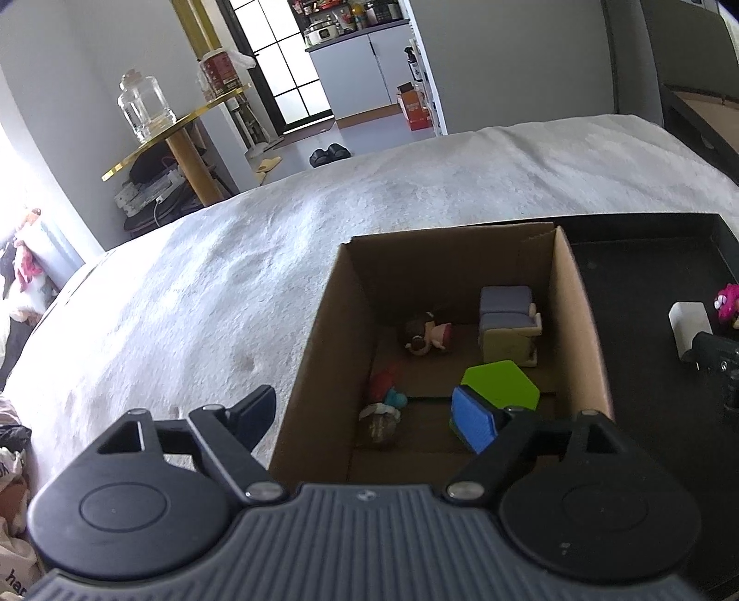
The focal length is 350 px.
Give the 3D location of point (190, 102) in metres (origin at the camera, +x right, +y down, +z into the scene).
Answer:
(-0.860, -1.014, 1.321)

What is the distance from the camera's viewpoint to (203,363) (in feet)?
1.087

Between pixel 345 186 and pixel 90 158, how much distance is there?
4.564 feet

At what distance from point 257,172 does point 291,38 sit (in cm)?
132.1

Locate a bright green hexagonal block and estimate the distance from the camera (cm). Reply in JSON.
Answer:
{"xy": [501, 383], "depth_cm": 16.4}

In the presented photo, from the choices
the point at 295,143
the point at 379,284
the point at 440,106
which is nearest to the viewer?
the point at 379,284

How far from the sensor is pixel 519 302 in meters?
0.202

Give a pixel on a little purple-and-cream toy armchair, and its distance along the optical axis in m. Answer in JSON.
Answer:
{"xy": [508, 326], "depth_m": 0.193}

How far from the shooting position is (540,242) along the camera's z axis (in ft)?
0.613

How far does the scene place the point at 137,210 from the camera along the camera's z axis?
1.228 meters

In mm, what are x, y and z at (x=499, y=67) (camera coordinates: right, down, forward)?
(550, -971, 1061)

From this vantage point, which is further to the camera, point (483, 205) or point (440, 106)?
point (440, 106)

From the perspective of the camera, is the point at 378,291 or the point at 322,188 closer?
the point at 378,291

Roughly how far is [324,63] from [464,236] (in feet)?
8.208

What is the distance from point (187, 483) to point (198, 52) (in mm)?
3287

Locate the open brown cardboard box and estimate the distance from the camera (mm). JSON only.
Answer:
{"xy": [579, 323], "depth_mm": 144}

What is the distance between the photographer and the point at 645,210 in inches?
11.08

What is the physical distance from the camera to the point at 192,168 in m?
0.873

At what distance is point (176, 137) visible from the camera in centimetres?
79.6

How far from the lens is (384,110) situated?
7.323ft
